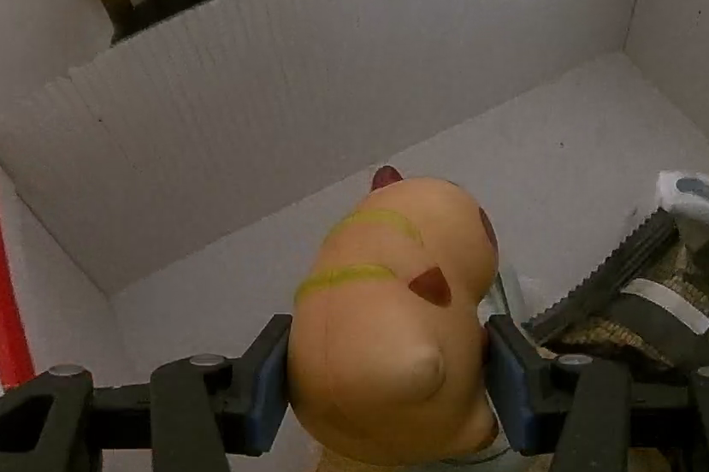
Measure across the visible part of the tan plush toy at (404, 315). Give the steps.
True span ≈ 3.9 cm
Edge pixels: (293, 315), (476, 315)
Span in the image = 476 - 293 = 183 px
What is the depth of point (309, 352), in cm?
12.4
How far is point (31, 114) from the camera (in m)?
0.165
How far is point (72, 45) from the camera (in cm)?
92.9
